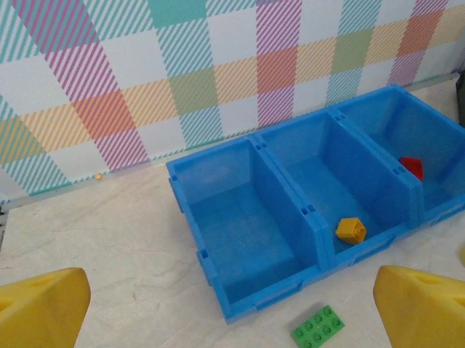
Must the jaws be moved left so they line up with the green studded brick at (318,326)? No
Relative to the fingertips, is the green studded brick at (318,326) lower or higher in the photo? In the photo, the green studded brick at (318,326) appears lower than the fingertips.
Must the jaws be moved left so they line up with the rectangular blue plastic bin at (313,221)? No
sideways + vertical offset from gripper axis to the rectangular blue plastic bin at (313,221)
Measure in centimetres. It's 10.9 centimetres to the right and 14.1 centimetres down.
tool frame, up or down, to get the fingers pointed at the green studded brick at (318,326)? In the gripper frame, the vertical direction toward the green studded brick at (318,326) is down.
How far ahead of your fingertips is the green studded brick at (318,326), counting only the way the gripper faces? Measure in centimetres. That'd be 17.8 centimetres.
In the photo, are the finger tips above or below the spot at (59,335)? The finger tips appear above the spot at (59,335) in the photo.
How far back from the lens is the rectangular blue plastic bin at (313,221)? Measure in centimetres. About 36.5 centimetres from the camera.
